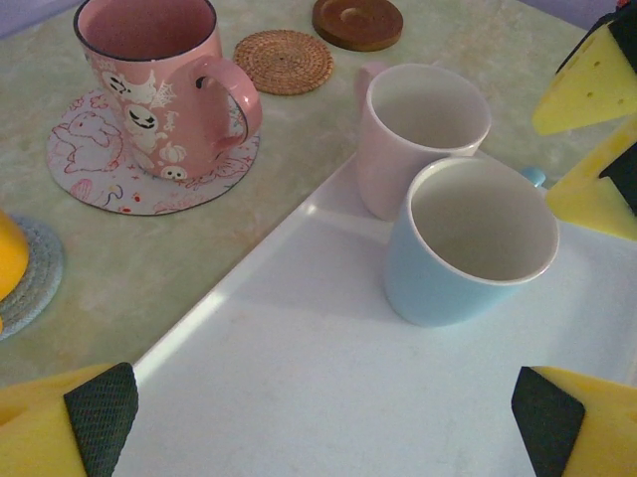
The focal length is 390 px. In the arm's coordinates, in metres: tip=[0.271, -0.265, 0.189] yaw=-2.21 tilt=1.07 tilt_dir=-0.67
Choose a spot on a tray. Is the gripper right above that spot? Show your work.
Tray: pixel (299, 397)
Spot straight below the gripper: (302, 432)
Offset right in the picture ≈ -0.003 m
Offset up in the picture ≈ 0.020 m
Picture right, in the arm's axes = (cos(yaw), sin(yaw)) = (cos(-2.21), sin(-2.21)) = (-0.597, -0.803)
Picture up, in the arm's axes = (-sin(yaw), cos(yaw)) = (0.803, -0.597)
Move = offset right × picture right + offset up × picture up = -0.003 × (-0.597, -0.803) + 0.020 × (0.803, -0.597) = (0.018, -0.010) m
Goal = tip + move = (0.271, -0.265) + (0.018, -0.010) = (0.289, -0.275) m
Distance to move = √(0.018² + (-0.010)²) = 0.021 m
Lined up (within 0.02 m)? 0.021 ≥ 0.02, so no
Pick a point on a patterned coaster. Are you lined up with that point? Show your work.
Patterned coaster: pixel (109, 189)
Spot straight below the gripper: (302, 432)
Offset right in the picture ≈ -0.166 m
Offset up in the picture ≈ 0.175 m
Picture right, in the arm's axes = (cos(yaw), sin(yaw)) = (cos(-2.21), sin(-2.21)) = (-0.597, -0.803)
Picture up, in the arm's axes = (-sin(yaw), cos(yaw)) = (0.803, -0.597)
Move = offset right × picture right + offset up × picture up = -0.166 × (-0.597, -0.803) + 0.175 × (0.803, -0.597) = (0.240, 0.029) m
Goal = tip + move = (0.271, -0.265) + (0.240, 0.029) = (0.511, -0.236) m
Distance to move = √(0.240² + 0.029²) = 0.242 m
Lined up (within 0.02 m)? 0.242 ≥ 0.02, so no
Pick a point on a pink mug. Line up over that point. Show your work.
Pink mug: pixel (149, 89)
Spot straight below the gripper: (302, 432)
Offset right in the picture ≈ -0.107 m
Offset up in the picture ≈ 0.181 m
Picture right, in the arm's axes = (cos(yaw), sin(yaw)) = (cos(-2.21), sin(-2.21)) = (-0.597, -0.803)
Picture up, in the arm's axes = (-sin(yaw), cos(yaw)) = (0.803, -0.597)
Move = offset right × picture right + offset up × picture up = -0.107 × (-0.597, -0.803) + 0.181 × (0.803, -0.597) = (0.209, -0.022) m
Goal = tip + move = (0.271, -0.265) + (0.209, -0.022) = (0.480, -0.287) m
Distance to move = √(0.209² + (-0.022)²) = 0.210 m
Lined up already (within 0.02 m)? 0.210 ≥ 0.02, so no
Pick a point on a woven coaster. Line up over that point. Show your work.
Woven coaster: pixel (285, 62)
Spot straight below the gripper: (302, 432)
Offset right in the picture ≈ -0.034 m
Offset up in the picture ≈ 0.356 m
Picture right, in the arm's axes = (cos(yaw), sin(yaw)) = (cos(-2.21), sin(-2.21)) = (-0.597, -0.803)
Picture up, in the arm's axes = (-sin(yaw), cos(yaw)) = (0.803, -0.597)
Move = offset right × picture right + offset up × picture up = -0.034 × (-0.597, -0.803) + 0.356 × (0.803, -0.597) = (0.306, -0.185) m
Goal = tip + move = (0.271, -0.265) + (0.306, -0.185) = (0.577, -0.450) m
Distance to move = √(0.306² + (-0.185)²) = 0.358 m
Lined up already (within 0.02 m)? 0.358 ≥ 0.02, so no
